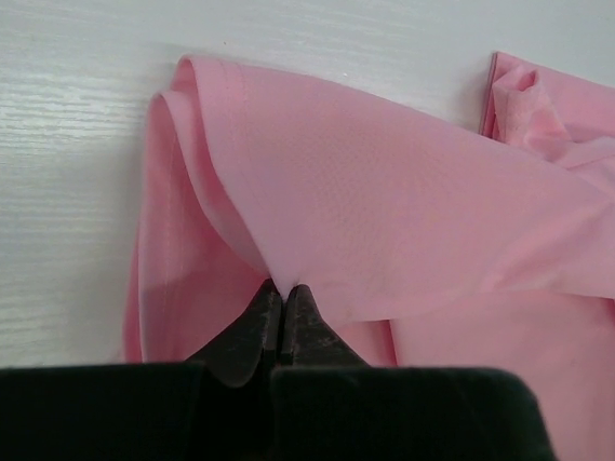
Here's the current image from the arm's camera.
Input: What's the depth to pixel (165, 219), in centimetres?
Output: Roughly 15.3 cm from the viewpoint.
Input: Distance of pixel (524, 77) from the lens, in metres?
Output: About 0.200 m.
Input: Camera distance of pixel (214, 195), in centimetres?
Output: That's 15.2 cm.
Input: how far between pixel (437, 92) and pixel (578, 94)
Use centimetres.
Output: It's about 8.4 cm.
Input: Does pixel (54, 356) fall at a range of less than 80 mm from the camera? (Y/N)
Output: N
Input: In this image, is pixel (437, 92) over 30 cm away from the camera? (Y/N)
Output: N
